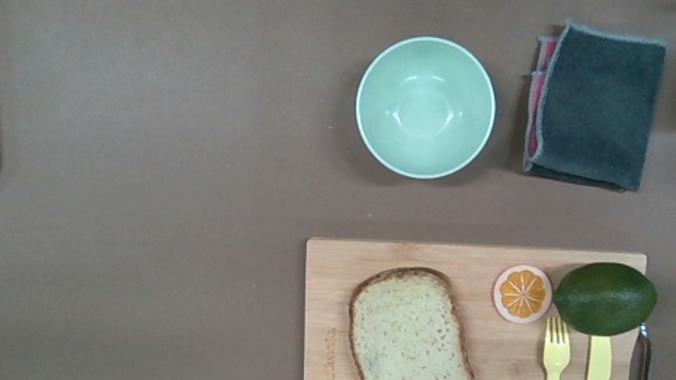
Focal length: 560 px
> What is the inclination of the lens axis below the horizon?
83 degrees
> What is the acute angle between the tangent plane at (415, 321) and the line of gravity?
89 degrees
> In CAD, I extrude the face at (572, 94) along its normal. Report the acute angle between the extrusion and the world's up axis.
9 degrees
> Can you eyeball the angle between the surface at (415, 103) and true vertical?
81 degrees
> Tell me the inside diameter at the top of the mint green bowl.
0.108m
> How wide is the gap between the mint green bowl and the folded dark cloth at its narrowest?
0.038m
